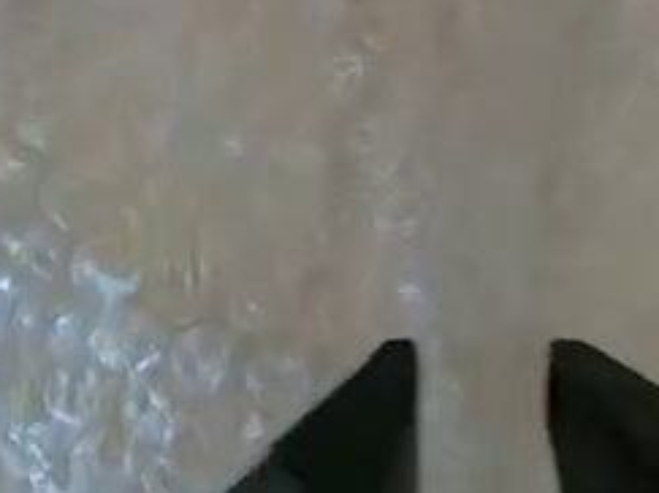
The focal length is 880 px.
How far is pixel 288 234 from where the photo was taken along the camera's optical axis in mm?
155

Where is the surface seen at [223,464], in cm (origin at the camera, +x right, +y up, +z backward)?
(-1.8, -3.8, -15.6)

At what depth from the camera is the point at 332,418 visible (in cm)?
8.1

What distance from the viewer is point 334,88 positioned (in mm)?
155

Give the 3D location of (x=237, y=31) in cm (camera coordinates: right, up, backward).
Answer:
(-1.5, 3.7, -15.0)

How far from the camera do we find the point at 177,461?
0.505ft

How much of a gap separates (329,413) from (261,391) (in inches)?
2.99

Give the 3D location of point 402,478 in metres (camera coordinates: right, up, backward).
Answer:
(0.007, -0.020, -0.078)

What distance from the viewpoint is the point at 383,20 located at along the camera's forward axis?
157 millimetres

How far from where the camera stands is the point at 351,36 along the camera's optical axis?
155 mm

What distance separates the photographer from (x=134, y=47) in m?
0.15

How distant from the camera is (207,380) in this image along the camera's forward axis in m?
0.15

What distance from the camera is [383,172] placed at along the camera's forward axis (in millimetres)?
159

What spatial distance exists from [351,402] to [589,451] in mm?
25
